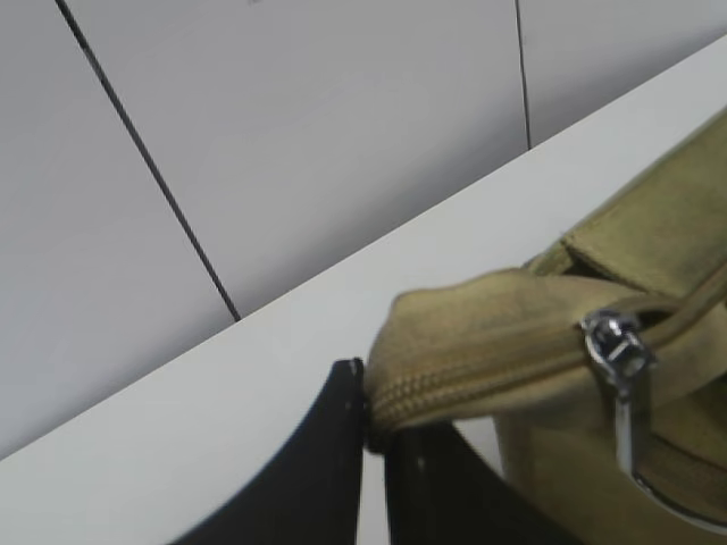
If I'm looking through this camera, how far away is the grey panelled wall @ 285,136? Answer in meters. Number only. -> 0.474
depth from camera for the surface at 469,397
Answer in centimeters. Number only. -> 9.2
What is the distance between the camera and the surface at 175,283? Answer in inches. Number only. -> 18.4
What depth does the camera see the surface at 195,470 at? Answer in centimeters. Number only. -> 37.0
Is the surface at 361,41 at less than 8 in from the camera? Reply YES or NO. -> NO
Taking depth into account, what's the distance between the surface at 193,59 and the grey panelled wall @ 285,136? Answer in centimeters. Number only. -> 9.7
